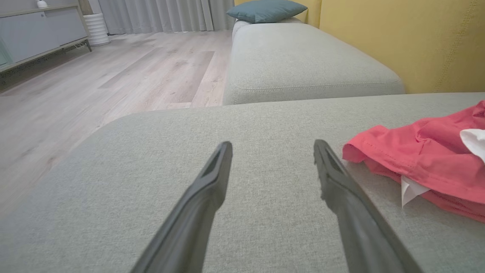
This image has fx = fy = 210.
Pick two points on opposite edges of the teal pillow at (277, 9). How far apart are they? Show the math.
True size ≈ 64.9 cm
Edge pixels: (226, 12), (306, 8)
Apparent size = √((306 − 226)² + (12 − 8)²) = 80 px
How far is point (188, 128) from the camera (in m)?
0.345
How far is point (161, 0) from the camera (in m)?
3.075
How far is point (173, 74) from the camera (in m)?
1.649
